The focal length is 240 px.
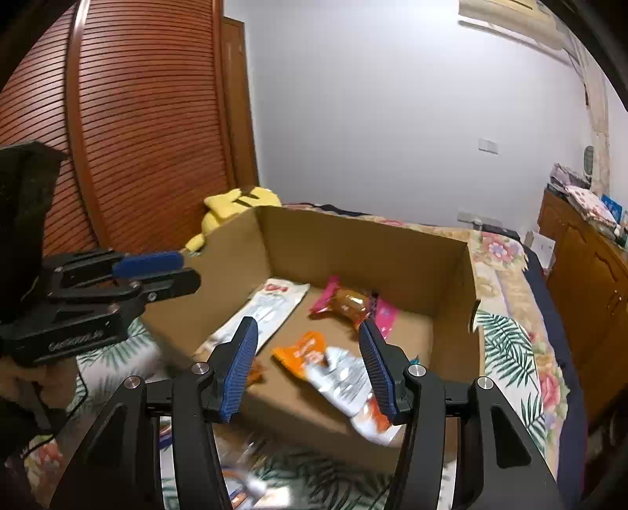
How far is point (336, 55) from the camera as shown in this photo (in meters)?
1.327

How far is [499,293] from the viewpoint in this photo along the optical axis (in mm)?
672

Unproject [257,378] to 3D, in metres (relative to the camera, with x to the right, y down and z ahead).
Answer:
(-0.056, 0.133, 0.246)

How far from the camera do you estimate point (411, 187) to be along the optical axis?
171.6 centimetres

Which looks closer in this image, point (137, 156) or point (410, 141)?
point (137, 156)

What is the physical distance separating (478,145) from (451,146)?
0.220 m

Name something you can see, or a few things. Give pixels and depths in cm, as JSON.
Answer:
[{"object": "brown bun", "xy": [353, 304], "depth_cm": 30.1}, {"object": "small orange packet", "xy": [302, 349], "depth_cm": 27.0}, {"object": "slatted wardrobe", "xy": [137, 117], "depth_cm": 57.2}, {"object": "open cardboard box", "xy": [353, 239], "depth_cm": 30.9}, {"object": "leaf-print cloth", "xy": [506, 345], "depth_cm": 23.7}, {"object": "yellow plush toy", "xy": [236, 204], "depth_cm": 101.4}]

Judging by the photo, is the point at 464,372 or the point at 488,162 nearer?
the point at 464,372

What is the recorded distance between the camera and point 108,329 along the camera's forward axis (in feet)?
0.266

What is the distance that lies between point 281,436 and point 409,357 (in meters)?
0.172

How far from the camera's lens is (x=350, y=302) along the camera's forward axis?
0.303 m

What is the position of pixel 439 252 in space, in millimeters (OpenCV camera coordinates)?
(158, -9, 259)

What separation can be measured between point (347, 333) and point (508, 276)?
891mm

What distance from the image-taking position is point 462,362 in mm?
145

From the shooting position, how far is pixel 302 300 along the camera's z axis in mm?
354

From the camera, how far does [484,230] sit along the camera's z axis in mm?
1526

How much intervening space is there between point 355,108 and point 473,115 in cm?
90.5
